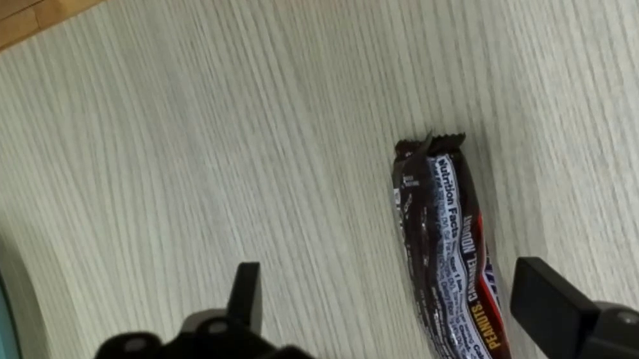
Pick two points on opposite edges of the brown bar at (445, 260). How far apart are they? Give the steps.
Real size: about 3.4 cm
Edges: (407, 268), (487, 252)
Size in the image = sqrt((487 - 407)^2 + (268 - 252)^2) = 82 px
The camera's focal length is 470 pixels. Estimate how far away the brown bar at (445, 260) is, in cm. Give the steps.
Distance = focal length * real size / size in the image = 470 * 3.4 / 82 = 19.5 cm
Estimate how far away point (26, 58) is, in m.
0.274
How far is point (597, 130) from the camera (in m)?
0.197
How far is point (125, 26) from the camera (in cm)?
25.2
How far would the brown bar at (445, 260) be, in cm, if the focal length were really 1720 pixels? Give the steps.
Distance = focal length * real size / size in the image = 1720 * 3.4 / 82 = 71.3 cm
